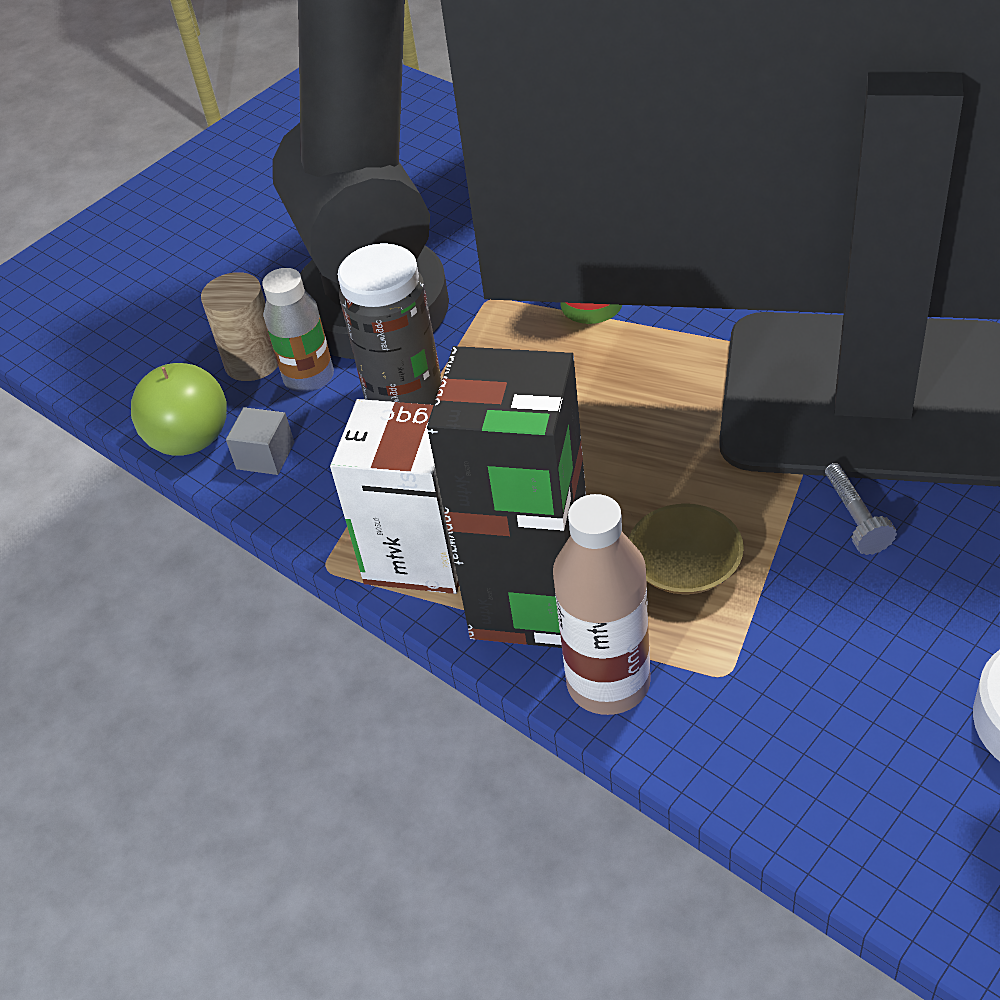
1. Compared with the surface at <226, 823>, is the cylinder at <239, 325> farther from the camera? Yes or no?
no
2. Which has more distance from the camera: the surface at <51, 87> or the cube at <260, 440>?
surface at <51, 87>
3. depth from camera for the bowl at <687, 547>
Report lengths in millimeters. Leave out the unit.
970
